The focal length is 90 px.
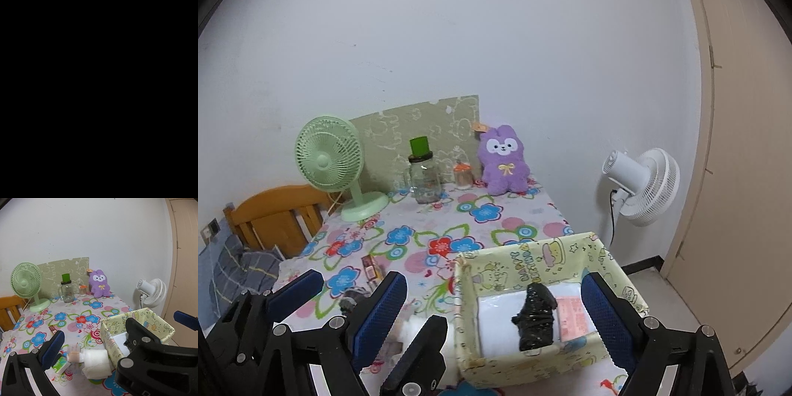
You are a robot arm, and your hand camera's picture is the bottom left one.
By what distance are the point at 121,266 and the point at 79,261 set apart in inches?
14.19

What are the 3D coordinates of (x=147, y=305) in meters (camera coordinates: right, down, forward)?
(0.434, 0.070, 0.760)

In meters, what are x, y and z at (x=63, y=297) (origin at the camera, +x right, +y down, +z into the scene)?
(-0.232, 0.000, 0.583)

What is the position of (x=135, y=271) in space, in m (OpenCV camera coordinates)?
(0.342, -0.248, 0.825)

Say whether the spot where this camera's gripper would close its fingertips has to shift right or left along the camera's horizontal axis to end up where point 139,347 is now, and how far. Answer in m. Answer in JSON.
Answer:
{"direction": "right", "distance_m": 0.022}

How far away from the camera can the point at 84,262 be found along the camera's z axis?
670 millimetres

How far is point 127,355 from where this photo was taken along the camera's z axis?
24.1cm

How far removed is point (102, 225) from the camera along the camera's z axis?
581mm

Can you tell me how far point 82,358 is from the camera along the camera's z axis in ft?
0.733

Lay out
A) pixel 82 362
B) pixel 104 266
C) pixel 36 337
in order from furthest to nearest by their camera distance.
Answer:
pixel 104 266, pixel 36 337, pixel 82 362

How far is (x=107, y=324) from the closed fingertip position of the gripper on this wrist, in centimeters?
16.3

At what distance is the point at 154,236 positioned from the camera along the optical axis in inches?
28.31

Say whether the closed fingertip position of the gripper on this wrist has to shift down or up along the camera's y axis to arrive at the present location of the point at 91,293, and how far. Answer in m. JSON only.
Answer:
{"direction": "up", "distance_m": 0.068}

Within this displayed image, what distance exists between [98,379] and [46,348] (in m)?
0.196

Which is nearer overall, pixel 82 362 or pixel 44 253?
pixel 82 362

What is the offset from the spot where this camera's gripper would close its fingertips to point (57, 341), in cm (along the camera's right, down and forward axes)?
(-5.1, 0.3, -4.1)

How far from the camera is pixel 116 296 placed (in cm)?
66.2

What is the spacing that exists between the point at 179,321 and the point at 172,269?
46.29 inches

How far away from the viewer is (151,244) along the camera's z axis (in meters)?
0.746

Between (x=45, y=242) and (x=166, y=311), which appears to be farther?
(x=166, y=311)

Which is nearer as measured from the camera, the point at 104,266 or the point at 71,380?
the point at 71,380

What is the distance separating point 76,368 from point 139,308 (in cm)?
99.1

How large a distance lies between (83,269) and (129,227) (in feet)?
1.852

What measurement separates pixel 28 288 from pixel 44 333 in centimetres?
26.0

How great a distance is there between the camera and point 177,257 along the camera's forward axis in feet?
2.523

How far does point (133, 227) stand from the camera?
0.638 meters

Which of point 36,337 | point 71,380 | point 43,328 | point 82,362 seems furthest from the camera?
point 43,328
